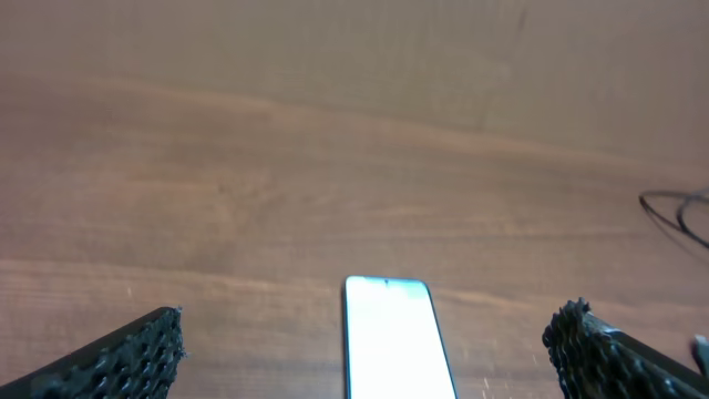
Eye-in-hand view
What's the planar correction from the current tool axis to the phone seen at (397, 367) (cm)? Use signs: + is left and up.
Answer:
(-2.9, -14.1)
Tell me the distance from the viewpoint to the phone. Give it in cm.
Answer:
24.9
